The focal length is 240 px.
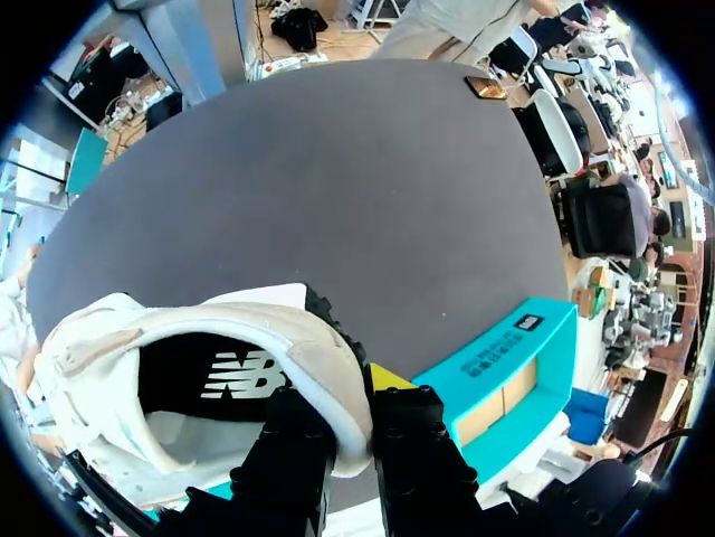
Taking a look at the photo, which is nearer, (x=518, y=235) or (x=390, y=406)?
(x=390, y=406)

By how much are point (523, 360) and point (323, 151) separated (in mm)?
471

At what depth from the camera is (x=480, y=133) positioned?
0.42 meters

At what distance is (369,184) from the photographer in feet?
1.20

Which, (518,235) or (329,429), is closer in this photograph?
(329,429)

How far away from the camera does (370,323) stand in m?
0.37

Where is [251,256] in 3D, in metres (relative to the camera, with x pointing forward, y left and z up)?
(0.330, 0.155, 0.026)

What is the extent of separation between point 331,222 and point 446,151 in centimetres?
27.4

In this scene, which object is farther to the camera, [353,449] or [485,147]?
[485,147]

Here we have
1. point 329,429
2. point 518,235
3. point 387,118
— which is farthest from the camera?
point 518,235

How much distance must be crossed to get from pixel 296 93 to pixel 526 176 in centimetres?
57.3

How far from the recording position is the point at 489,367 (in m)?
0.32

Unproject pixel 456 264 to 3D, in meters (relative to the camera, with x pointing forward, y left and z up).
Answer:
(0.406, -0.186, 0.018)

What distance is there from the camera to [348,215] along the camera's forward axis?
1.182 feet

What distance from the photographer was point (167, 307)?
0.30 meters

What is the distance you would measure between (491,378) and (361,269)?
27.2cm

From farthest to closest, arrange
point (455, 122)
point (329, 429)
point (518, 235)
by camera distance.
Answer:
point (518, 235)
point (455, 122)
point (329, 429)

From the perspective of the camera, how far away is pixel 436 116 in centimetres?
39.3

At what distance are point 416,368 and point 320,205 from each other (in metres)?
0.33

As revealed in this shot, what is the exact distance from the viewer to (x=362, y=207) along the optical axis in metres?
0.36

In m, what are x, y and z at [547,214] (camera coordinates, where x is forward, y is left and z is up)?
(0.479, -0.535, 0.166)

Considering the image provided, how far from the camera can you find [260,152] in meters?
0.33

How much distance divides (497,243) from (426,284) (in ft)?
0.65
